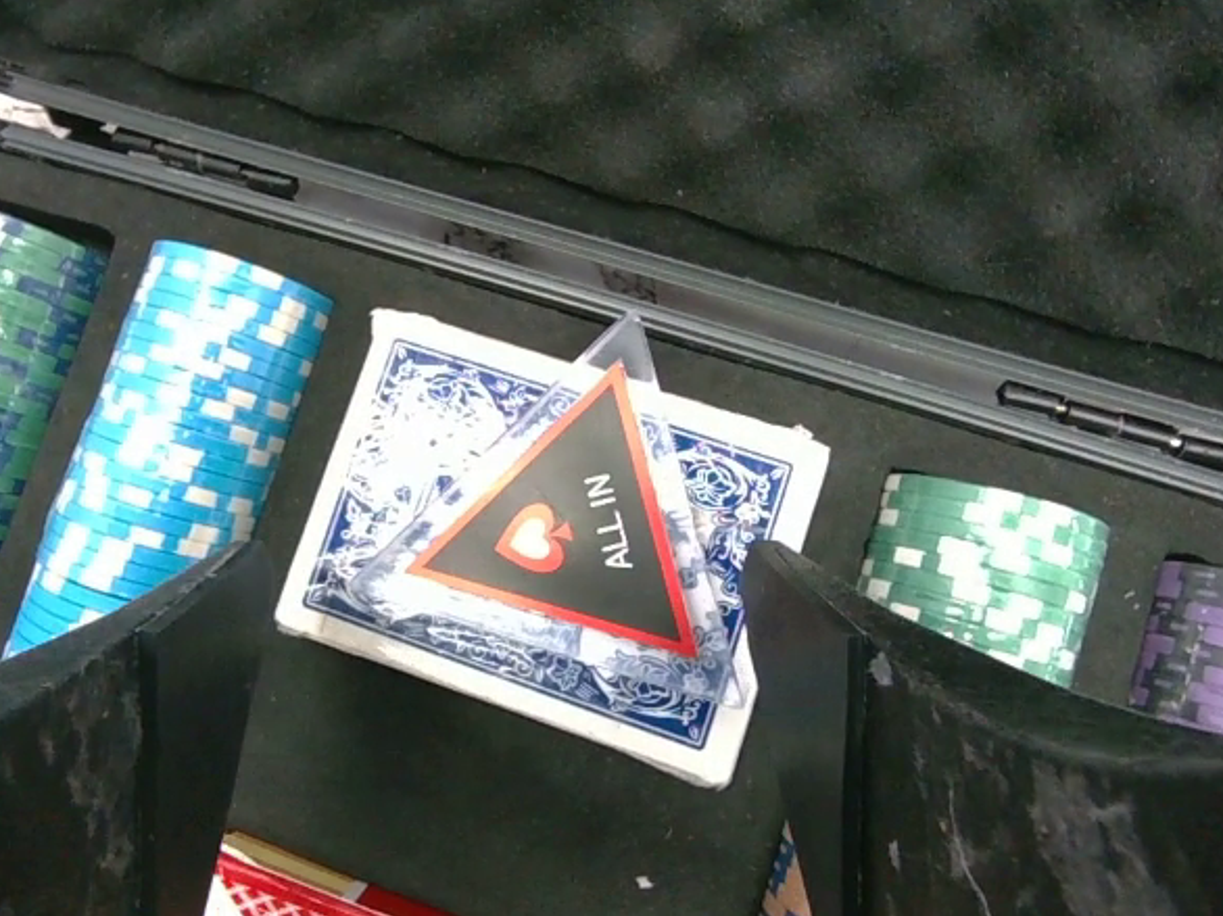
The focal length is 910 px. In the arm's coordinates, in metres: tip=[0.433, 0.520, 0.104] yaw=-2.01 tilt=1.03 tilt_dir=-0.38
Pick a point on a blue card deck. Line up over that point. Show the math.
Blue card deck: pixel (372, 503)
Spot straight below the gripper: (518, 562)
Error right in the image: about -0.030 m
Error up in the image: about 0.011 m
Image right, in the arm's axes = (cos(yaw), sin(yaw)) = (cos(-2.01), sin(-2.01)) = (-0.425, -0.905)
Image up, in the arm's axes = (-sin(yaw), cos(yaw)) = (0.905, -0.425)
Move = error right * image right + error up * image up = -0.030 * (-0.425, -0.905) + 0.011 * (0.905, -0.425) = (0.023, 0.022) m
Target = tip + move = (0.433, 0.520) + (0.023, 0.022) = (0.456, 0.542) m
Length of the move = sqrt(0.023^2 + 0.022^2) = 0.032 m
Already lined up (within 0.02 m)? 0.032 >= 0.02, so no
